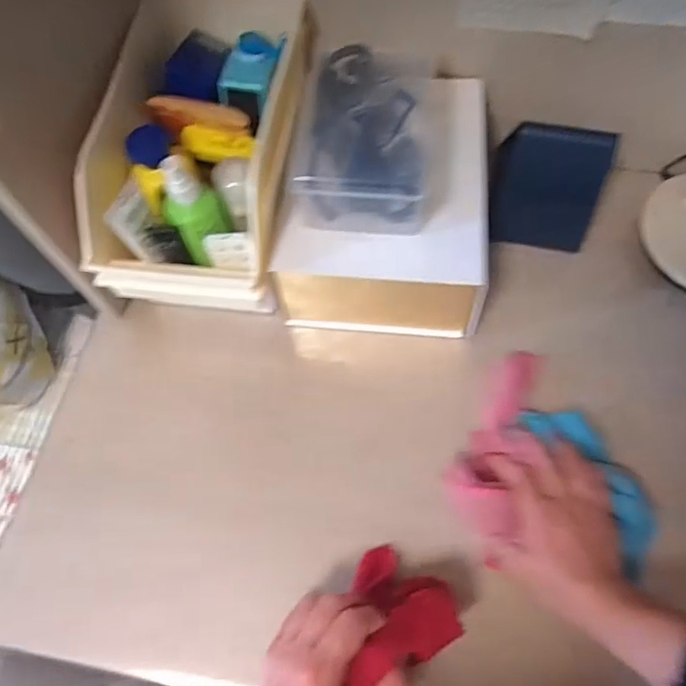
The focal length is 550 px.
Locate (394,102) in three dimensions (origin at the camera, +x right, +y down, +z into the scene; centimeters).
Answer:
(4.7, -22.0, 49.5)

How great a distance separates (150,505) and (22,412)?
0.48 m

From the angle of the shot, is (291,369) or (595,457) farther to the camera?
(291,369)

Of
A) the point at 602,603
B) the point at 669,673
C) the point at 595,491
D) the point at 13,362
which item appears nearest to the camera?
the point at 669,673

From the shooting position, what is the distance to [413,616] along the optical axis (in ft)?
1.23

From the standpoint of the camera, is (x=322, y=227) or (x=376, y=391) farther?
(x=376, y=391)

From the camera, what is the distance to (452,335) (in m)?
0.54

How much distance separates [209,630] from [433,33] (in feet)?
1.87

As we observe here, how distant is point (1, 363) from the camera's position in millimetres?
752

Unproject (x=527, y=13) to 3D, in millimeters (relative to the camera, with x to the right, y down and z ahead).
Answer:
(164, -293, 481)

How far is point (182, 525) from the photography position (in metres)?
0.48

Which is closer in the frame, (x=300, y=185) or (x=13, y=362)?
(x=300, y=185)

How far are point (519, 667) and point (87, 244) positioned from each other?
1.646 ft

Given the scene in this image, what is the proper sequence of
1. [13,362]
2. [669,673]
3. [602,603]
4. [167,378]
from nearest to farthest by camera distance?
1. [669,673]
2. [602,603]
3. [167,378]
4. [13,362]

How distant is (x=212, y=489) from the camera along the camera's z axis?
50.1 centimetres

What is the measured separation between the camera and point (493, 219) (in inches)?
23.68

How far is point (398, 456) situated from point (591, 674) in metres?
0.23

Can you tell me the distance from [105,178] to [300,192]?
0.531 feet

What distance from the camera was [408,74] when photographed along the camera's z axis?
477 mm

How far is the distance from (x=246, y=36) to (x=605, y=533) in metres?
0.55

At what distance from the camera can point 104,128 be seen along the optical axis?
45.1cm

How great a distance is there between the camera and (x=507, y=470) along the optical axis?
0.46 metres

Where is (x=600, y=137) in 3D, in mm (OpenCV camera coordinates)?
(230, -184, 484)
